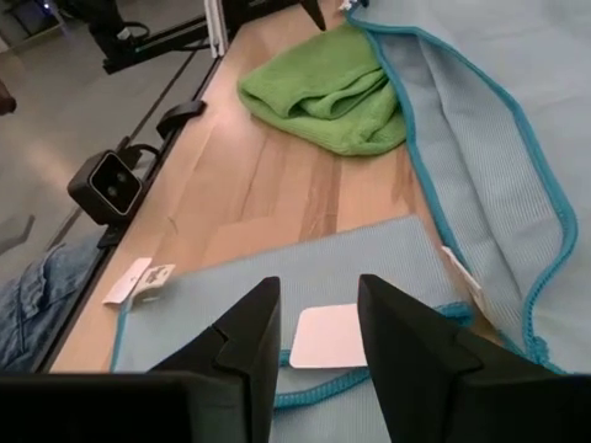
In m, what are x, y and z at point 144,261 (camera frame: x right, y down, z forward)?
(-0.104, 0.028, 0.269)

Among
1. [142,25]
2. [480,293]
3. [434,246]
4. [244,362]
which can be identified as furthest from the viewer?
[142,25]

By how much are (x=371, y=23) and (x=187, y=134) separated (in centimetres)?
20.8

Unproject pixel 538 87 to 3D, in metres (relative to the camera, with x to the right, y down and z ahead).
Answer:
(0.161, -0.089, 0.268)

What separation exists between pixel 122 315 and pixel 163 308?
0.079 ft

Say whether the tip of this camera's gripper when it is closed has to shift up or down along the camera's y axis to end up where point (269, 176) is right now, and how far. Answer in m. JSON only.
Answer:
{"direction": "up", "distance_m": 0.054}

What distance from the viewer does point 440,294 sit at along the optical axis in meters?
0.18

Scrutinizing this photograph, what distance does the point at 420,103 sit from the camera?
0.28 metres

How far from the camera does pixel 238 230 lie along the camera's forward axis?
27.6cm

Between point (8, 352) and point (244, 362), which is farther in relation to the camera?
point (8, 352)

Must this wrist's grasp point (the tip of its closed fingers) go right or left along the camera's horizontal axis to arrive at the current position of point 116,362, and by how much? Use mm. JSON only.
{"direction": "left", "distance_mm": 101}

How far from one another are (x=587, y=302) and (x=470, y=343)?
131 millimetres

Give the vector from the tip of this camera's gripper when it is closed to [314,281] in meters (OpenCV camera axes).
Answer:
(0.004, 0.013, 0.103)

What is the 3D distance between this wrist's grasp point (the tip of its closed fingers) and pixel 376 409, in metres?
0.07

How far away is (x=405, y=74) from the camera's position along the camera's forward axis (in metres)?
0.30

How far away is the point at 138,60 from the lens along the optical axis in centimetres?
69.7

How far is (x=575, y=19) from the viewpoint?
0.31 metres

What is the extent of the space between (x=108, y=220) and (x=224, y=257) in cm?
12.6

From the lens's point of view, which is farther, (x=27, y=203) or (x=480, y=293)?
(x=27, y=203)

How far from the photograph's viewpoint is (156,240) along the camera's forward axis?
302mm

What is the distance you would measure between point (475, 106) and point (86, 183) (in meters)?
0.29

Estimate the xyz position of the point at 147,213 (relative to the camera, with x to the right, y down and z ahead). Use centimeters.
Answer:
(-12.7, -0.7, 33.5)

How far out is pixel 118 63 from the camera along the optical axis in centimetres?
69.9

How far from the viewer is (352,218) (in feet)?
0.80

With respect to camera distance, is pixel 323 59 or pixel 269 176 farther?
pixel 323 59

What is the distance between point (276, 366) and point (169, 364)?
3.6cm

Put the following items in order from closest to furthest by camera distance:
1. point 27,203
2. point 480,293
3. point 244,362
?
1. point 244,362
2. point 480,293
3. point 27,203
